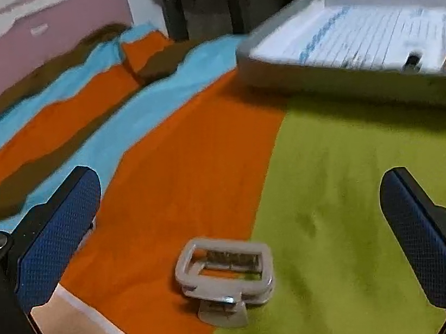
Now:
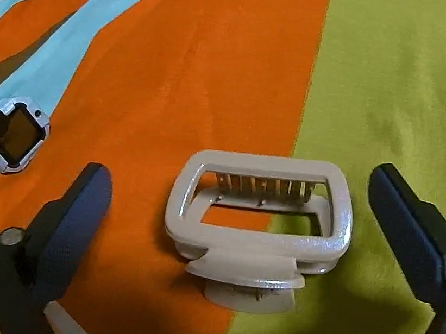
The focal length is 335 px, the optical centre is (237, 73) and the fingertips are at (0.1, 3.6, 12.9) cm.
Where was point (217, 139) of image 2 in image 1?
[205, 231]
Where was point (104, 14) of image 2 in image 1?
[128, 133]
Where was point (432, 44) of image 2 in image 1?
[339, 165]
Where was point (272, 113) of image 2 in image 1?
[238, 215]
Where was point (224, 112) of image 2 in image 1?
[209, 214]
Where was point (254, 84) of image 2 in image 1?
[225, 199]
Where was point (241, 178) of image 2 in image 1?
[218, 253]
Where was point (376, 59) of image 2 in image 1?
[303, 178]
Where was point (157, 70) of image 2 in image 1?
[166, 188]
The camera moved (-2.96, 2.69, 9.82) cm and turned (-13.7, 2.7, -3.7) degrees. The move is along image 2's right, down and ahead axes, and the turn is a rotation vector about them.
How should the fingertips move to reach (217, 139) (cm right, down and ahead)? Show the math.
Same point in image 1: (205, 231)
Lens distortion: too large to triangulate
Estimated depth ≈ 13.7 cm
Right of the camera = (x − centre x) × depth / focal length = (217 − 237) × 13.7 / 335 = -0.8 cm
Down from the camera = (y − centre y) × depth / focal length = (139 − 73) × 13.7 / 335 = 2.7 cm
From the fingertips = (right, down, depth) − fingertips = (-0.8, 2.7, 13.7) − (0.1, 3.6, 12.9) = (-0.9, -0.9, 0.8) cm
Between the fingers? maybe
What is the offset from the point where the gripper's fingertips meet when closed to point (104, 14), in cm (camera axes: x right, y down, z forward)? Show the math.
Same point in image 1: (128, 133)
Lens distortion: too large to triangulate
Estimated depth ≈ 28.6 cm
Right of the camera ≈ -12.2 cm
Down from the camera ≈ -5.4 cm
From the fingertips = (right, down, depth) − fingertips = (-12.2, -5.4, 28.6) − (0.1, 3.6, 12.9) = (-12.3, -9.0, 15.7) cm
Between the fingers? no
